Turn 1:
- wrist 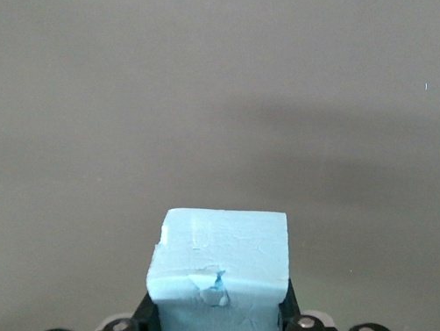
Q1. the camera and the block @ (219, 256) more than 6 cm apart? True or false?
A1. True

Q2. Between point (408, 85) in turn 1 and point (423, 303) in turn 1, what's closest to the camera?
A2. Point (408, 85) in turn 1

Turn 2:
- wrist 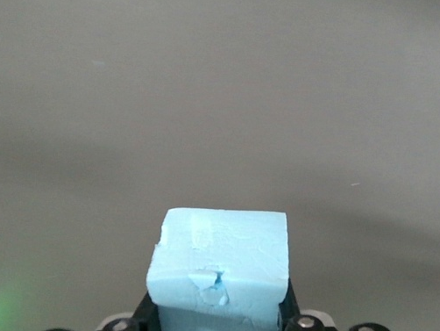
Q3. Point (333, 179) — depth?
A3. 50.6 cm

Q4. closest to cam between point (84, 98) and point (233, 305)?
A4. Point (233, 305)

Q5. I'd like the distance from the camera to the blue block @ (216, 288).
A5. 12.2 cm

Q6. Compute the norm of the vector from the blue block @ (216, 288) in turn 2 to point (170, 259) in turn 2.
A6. 2.1 cm

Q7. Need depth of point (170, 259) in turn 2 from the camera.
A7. 13.0 cm

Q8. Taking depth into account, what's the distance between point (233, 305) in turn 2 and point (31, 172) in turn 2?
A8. 50.0 cm

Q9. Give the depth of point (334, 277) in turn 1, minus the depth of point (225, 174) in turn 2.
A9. 13.0 cm

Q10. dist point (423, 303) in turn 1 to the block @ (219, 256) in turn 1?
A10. 71.0 cm

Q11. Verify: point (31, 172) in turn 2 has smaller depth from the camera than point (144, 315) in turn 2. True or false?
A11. False

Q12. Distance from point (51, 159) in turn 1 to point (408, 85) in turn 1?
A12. 58.1 cm

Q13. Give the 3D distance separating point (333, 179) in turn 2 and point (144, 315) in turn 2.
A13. 43.1 cm

